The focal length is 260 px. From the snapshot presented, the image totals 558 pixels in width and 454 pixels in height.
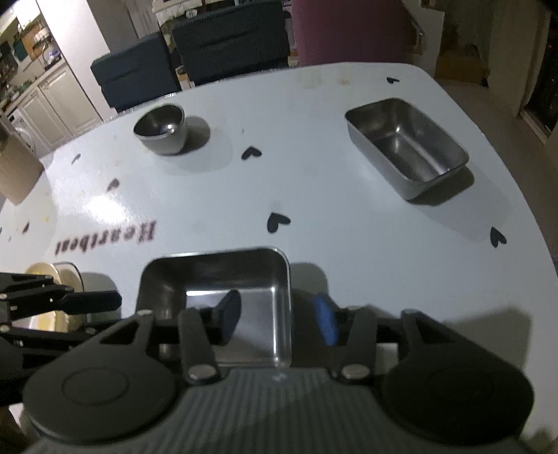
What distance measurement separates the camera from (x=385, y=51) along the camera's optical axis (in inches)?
52.70

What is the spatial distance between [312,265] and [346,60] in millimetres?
1718

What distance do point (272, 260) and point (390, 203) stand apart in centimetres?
15.0

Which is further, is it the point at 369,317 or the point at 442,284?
the point at 442,284

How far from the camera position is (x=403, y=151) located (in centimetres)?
29.1

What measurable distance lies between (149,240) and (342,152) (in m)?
0.257

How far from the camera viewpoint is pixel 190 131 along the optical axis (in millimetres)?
372

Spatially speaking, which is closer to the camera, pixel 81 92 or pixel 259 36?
pixel 259 36

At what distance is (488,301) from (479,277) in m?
0.028

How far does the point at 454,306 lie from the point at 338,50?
1.710 meters

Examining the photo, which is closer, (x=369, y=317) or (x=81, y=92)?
(x=369, y=317)

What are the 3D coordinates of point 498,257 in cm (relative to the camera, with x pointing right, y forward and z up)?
(23.9, 20.8, -2.2)

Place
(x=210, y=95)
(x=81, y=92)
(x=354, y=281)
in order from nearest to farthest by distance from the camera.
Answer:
(x=354, y=281) < (x=210, y=95) < (x=81, y=92)

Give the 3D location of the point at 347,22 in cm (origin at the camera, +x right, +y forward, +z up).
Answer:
(41.9, 115.7, 133.4)

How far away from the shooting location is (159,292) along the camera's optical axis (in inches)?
7.87

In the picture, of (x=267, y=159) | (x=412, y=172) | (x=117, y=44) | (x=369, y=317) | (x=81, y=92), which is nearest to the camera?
(x=369, y=317)

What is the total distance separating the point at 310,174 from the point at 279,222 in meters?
0.072

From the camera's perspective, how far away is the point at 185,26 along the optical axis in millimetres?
590

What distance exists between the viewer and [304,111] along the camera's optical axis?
353 millimetres

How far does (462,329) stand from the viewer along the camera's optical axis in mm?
184

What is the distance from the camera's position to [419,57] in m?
1.491

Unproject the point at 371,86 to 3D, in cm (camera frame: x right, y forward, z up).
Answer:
(15.9, 37.3, 26.1)

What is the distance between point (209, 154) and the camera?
1.102 ft
